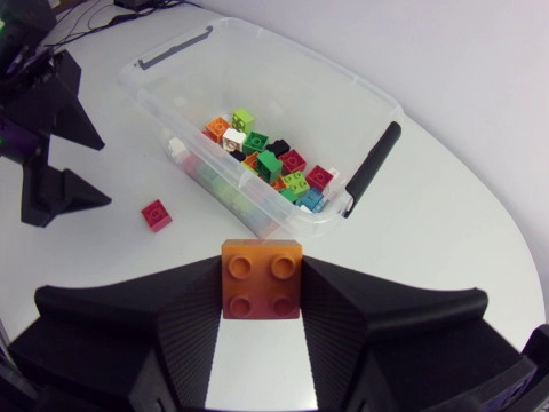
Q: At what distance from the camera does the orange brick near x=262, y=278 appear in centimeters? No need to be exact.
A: 9
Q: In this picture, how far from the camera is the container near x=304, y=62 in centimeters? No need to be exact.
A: 28
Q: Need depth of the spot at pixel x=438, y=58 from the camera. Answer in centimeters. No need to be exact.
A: 37
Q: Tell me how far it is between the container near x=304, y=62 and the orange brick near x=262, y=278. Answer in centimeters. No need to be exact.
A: 28
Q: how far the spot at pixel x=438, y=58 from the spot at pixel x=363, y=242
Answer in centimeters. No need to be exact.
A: 39
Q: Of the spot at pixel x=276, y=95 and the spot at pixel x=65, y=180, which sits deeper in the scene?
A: spot at pixel x=276, y=95
